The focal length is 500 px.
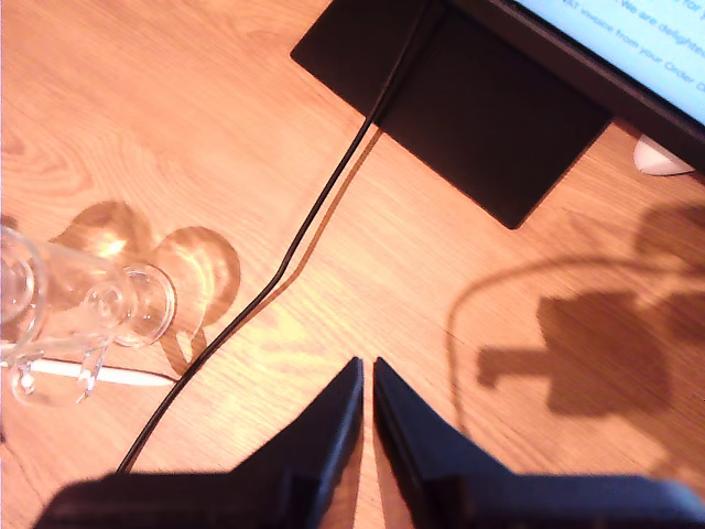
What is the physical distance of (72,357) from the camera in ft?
1.094

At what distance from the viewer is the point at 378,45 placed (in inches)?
12.49

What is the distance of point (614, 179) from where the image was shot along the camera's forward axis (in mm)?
286

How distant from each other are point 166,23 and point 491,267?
0.918ft

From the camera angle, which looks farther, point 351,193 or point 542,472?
point 351,193

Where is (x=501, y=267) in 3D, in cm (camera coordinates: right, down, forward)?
(8.3, 0.2, 29.1)

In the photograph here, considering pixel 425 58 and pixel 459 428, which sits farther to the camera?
pixel 425 58

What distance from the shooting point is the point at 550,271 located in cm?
28.6

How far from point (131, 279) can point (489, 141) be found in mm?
245

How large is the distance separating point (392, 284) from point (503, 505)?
249mm

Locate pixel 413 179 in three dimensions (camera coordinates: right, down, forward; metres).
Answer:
(0.033, -0.053, 0.308)

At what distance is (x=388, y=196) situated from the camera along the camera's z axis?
309 millimetres

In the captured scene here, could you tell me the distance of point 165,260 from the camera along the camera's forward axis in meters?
0.331

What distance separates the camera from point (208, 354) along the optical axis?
0.316 m

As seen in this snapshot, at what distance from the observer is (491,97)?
298 millimetres

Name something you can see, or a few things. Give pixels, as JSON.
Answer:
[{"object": "standing cup", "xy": [66, 299]}, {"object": "pen", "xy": [102, 375]}]

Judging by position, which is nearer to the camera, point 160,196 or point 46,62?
point 160,196

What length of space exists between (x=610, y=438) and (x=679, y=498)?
0.247 m
